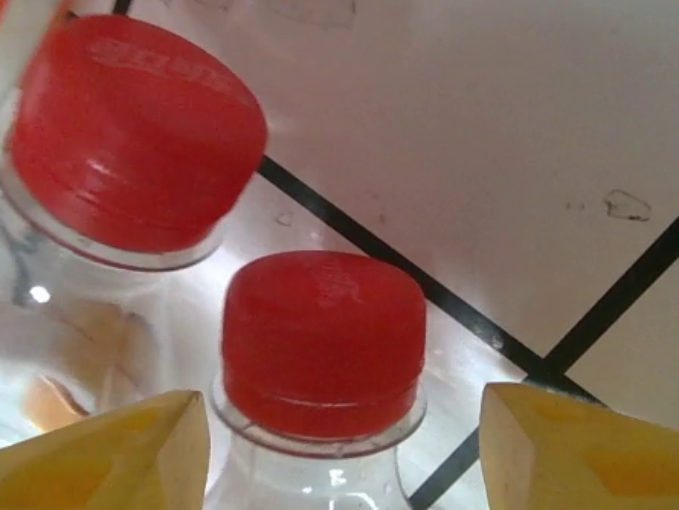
Which side of the red cap seen at (139, 136) are the jaws on in the picture, left or right?
=> right
Is the red-capped bottle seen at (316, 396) to the left or right of the red cap seen at (139, 136) in the image?
=> right
In the image, should the red cap seen at (139, 136) move up or down to reach the red-capped bottle?
=> down
